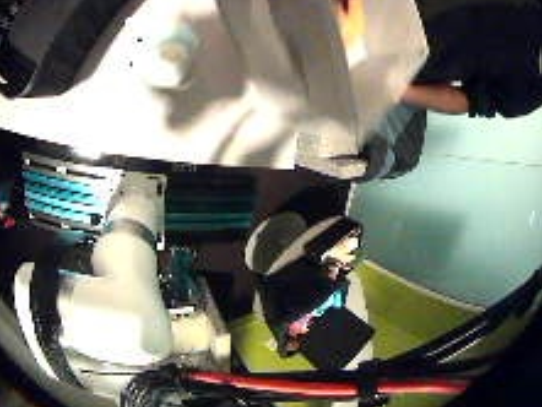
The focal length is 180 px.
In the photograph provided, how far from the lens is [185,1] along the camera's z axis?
18.6cm

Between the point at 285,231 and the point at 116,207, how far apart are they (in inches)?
55.91

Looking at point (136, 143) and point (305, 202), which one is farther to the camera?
point (305, 202)

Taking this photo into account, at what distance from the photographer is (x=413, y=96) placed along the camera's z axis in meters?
0.829

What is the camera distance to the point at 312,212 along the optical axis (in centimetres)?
179.7

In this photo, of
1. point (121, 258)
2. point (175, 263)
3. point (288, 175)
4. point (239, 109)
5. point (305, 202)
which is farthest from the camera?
point (305, 202)

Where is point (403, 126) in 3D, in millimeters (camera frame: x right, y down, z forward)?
(893, -420, 998)

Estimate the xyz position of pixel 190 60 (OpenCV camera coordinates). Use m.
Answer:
(-0.129, -0.214, 0.208)

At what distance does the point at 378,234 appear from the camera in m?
1.996

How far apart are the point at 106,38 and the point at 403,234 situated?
237.1cm

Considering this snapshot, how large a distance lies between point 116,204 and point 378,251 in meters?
2.339

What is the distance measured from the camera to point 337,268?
3.542ft

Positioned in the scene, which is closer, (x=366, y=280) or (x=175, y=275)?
(x=175, y=275)

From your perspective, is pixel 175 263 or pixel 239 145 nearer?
pixel 239 145

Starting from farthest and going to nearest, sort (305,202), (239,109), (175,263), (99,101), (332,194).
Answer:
(332,194)
(305,202)
(175,263)
(239,109)
(99,101)

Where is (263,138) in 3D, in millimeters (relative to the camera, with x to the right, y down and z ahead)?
(-16, -149, 413)

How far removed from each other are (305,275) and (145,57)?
1077 millimetres

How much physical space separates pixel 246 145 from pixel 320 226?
2.850 ft

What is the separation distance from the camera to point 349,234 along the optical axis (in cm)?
108.9

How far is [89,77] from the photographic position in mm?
176

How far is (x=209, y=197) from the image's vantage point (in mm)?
445

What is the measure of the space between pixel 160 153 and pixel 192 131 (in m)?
0.077

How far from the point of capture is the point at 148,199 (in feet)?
1.154
